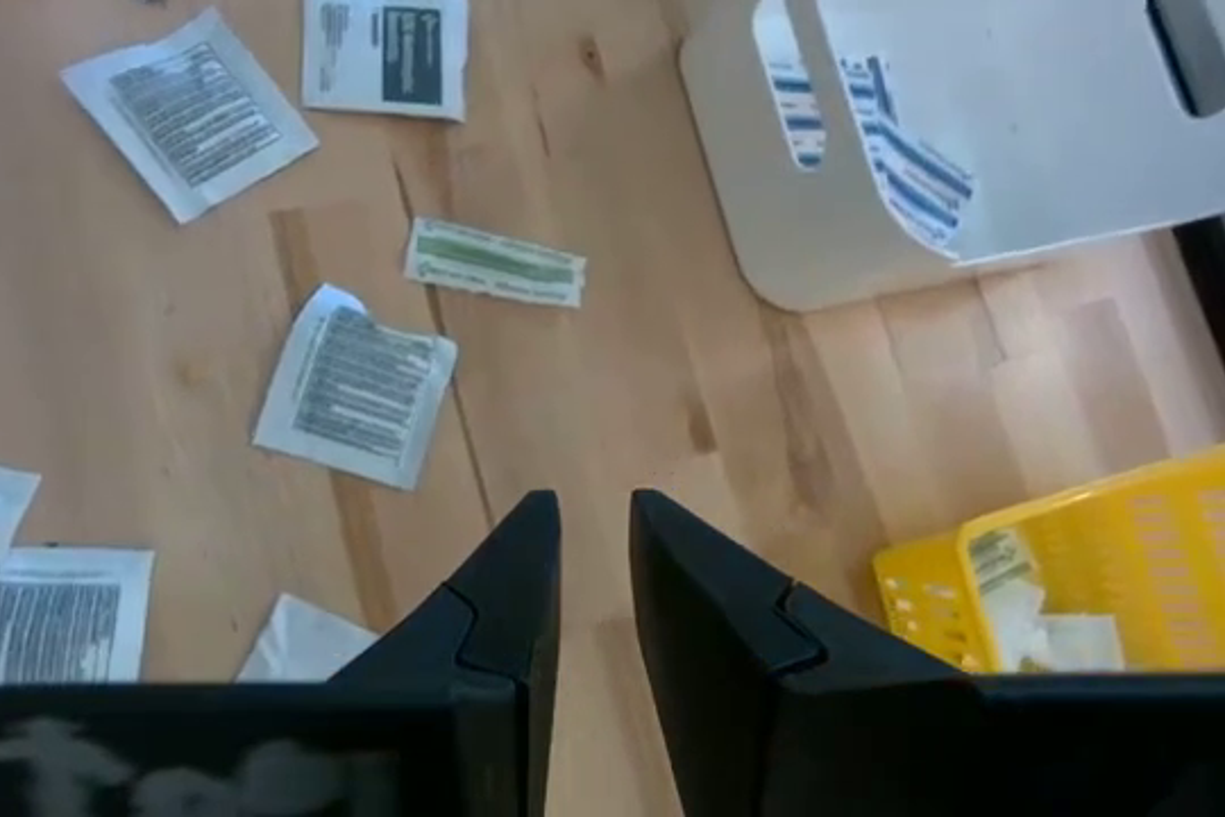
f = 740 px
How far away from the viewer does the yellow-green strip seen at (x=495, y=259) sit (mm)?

Approx. 252 millimeters

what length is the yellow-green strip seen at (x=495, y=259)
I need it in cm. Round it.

Approx. 6 centimeters

